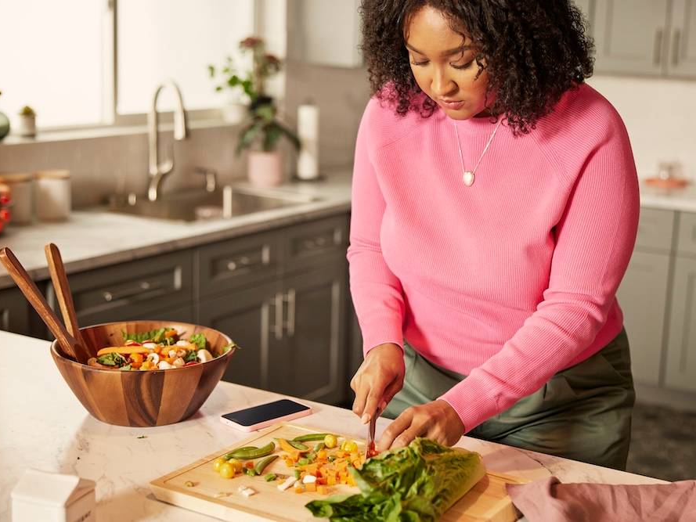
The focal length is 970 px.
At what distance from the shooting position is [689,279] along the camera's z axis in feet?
12.9

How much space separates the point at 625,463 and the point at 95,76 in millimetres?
2556

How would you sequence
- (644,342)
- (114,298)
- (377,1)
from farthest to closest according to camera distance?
(644,342) → (114,298) → (377,1)

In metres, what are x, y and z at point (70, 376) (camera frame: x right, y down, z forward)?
(-0.41, 0.17, 1.44)

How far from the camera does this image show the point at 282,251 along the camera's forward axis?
3.44 metres

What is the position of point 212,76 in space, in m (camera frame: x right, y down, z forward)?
(-0.54, -0.73, 3.85)

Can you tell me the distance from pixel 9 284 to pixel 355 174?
1.07 m

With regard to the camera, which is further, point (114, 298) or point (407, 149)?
point (114, 298)

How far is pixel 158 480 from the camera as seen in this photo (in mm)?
1254

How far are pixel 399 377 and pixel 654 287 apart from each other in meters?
2.75

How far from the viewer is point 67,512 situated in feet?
3.58

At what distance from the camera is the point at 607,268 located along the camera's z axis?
4.92 feet

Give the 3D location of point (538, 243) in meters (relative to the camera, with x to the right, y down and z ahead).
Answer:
(0.31, -0.03, 1.57)

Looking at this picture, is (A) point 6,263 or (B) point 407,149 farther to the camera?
(B) point 407,149

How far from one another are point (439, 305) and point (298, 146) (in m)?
2.42

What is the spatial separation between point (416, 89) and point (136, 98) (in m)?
2.30

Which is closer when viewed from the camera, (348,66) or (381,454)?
(381,454)

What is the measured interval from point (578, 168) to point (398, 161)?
0.33 metres

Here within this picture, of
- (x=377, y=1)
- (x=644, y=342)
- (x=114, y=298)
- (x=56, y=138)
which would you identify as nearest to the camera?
(x=377, y=1)

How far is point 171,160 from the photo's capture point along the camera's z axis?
3654 millimetres

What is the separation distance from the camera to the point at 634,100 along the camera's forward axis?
179 inches

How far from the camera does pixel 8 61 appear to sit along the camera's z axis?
10.5ft

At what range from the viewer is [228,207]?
12.7ft
